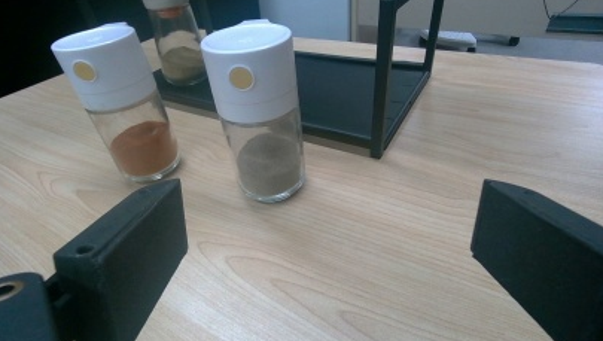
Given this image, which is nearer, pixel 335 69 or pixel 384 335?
pixel 384 335

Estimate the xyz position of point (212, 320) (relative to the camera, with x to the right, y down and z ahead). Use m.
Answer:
(-0.055, 0.092, 0.198)

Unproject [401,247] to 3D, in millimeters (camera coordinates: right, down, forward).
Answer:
(70, 55, 229)

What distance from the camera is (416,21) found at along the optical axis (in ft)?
5.007

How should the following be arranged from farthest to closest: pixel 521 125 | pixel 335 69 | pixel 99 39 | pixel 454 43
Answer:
1. pixel 454 43
2. pixel 335 69
3. pixel 521 125
4. pixel 99 39

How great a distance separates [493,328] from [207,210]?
8.57 inches

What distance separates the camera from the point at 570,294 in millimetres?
68

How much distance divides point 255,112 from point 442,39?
2.234m

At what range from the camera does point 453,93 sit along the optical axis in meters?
0.401

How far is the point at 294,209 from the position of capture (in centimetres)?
26.8

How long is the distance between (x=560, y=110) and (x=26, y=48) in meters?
1.327

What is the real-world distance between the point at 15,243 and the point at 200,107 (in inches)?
9.41

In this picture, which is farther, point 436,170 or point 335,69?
point 335,69

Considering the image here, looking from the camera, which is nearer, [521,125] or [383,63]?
[383,63]

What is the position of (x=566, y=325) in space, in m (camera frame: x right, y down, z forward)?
(0.058, 0.034, 0.070)

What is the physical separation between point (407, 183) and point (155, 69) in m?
0.499

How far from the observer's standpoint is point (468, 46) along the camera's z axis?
2.085 metres

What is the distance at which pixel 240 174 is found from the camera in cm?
26.3

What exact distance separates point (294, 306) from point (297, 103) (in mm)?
138

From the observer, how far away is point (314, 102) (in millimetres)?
402

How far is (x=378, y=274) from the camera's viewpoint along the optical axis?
21.4cm

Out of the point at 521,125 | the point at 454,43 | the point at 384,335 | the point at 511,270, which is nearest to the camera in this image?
the point at 511,270

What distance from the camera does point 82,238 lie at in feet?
0.204
